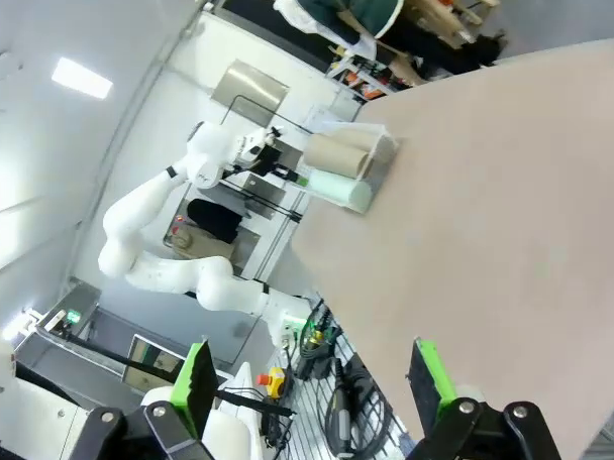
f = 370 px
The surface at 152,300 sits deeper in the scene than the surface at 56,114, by 1.7 metres.
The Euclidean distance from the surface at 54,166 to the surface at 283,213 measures 2.7 metres.
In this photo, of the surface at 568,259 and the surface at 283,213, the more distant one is the surface at 283,213.
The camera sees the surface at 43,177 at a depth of 2.7 metres.
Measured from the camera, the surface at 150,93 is 4.0 metres away.
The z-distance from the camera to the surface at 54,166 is 2.8 metres.
